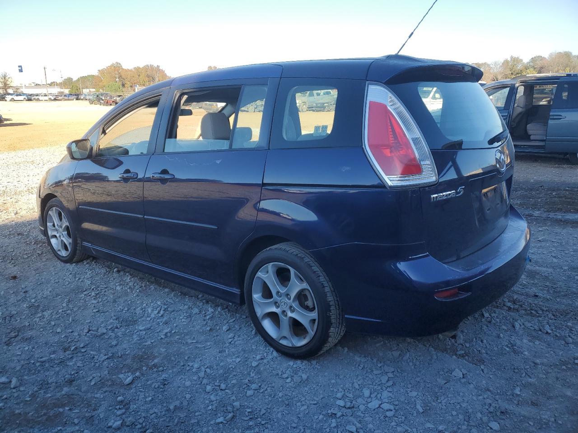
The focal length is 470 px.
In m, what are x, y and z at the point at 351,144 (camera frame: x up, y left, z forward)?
(0.40, -0.35, 2.60)

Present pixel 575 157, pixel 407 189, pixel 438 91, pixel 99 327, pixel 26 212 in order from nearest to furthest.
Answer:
pixel 407 189
pixel 438 91
pixel 99 327
pixel 26 212
pixel 575 157

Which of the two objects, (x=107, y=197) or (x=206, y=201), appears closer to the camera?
(x=206, y=201)

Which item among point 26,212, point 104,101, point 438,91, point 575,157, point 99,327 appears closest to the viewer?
point 438,91

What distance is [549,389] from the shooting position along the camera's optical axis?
262 cm

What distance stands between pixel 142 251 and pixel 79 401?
1458mm

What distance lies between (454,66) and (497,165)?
689mm

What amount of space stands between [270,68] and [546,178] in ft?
24.2

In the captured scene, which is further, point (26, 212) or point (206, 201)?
point (26, 212)

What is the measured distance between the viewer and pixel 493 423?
2.39m

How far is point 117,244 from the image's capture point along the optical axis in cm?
423

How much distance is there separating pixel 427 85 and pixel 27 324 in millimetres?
3407

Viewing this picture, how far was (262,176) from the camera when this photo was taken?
295 cm

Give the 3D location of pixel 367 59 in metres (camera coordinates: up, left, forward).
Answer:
(0.95, -0.48, 2.85)

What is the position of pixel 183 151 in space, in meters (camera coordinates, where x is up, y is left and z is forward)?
(0.49, 0.80, 3.55)

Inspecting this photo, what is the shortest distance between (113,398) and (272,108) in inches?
79.6

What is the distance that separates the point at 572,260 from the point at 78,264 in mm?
4887

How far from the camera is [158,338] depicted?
3.42m

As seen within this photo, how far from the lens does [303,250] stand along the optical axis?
9.34 ft

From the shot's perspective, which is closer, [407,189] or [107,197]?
[407,189]

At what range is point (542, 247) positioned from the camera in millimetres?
4797

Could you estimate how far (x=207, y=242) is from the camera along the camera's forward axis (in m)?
3.37

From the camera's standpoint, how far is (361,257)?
2578mm
